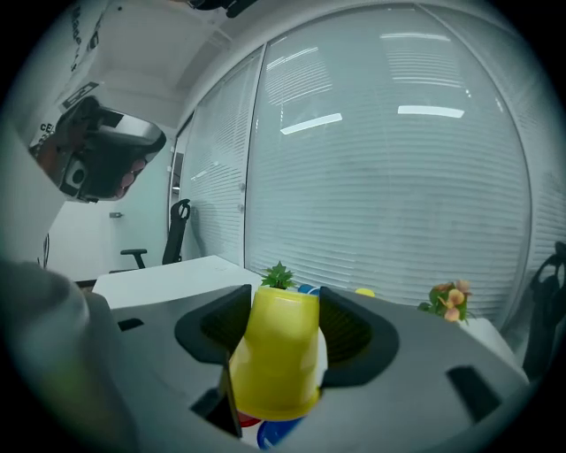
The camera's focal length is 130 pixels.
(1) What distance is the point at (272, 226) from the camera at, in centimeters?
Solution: 52.7 cm, roughly.
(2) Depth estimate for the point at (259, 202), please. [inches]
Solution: It's roughly 22.1 in from the lens.
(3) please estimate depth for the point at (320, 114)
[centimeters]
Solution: About 39.5 cm from the camera.
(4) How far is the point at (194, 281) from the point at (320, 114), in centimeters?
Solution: Best guess: 76.0 cm.
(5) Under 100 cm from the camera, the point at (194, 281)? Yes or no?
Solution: Yes.
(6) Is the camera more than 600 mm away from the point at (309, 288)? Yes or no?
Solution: No.
